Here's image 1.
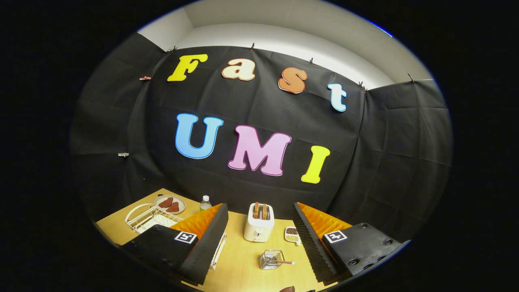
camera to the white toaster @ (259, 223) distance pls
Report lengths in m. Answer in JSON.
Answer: {"answer_m": 0.487}
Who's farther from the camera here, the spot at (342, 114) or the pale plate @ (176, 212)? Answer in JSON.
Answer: {"answer": "spot at (342, 114)"}
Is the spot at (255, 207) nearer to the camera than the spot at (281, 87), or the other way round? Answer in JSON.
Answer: {"answer": "spot at (255, 207)"}
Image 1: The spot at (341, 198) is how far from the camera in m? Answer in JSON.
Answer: {"answer_m": 0.879}
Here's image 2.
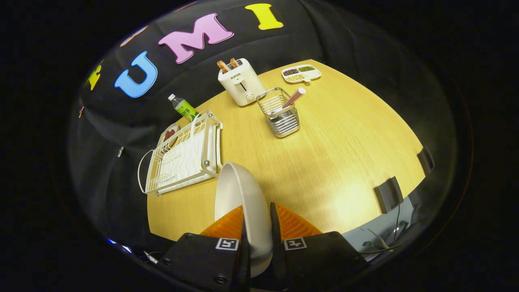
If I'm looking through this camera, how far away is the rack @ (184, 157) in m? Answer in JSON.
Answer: {"answer_m": 0.449}
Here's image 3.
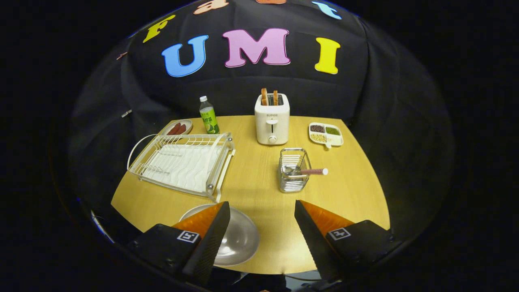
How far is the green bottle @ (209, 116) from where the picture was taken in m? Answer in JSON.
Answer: {"answer_m": 0.497}
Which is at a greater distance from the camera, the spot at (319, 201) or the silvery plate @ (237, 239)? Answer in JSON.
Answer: {"answer": "spot at (319, 201)"}
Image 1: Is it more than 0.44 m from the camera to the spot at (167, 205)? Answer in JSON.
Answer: {"answer": true}
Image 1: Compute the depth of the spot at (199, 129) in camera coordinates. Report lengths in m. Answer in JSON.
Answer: {"answer_m": 0.743}
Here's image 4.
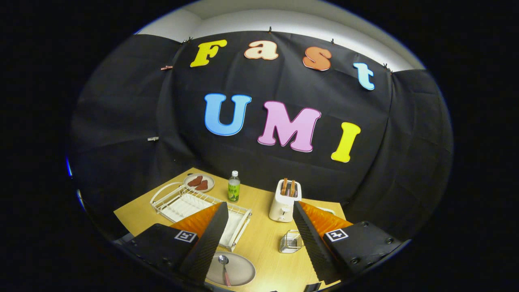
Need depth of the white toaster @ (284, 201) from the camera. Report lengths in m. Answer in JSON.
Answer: {"answer_m": 0.515}
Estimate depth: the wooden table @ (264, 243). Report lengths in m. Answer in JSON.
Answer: {"answer_m": 0.408}
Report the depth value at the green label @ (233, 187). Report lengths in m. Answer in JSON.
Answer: {"answer_m": 0.605}
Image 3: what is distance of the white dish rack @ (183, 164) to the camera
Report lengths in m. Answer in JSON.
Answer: {"answer_m": 0.433}
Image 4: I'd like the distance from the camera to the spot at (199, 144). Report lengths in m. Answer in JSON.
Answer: {"answer_m": 0.869}
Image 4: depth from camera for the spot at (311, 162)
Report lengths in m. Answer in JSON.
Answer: {"answer_m": 0.819}
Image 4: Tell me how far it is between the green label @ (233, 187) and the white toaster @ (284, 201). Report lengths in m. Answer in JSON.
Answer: {"answer_m": 0.248}
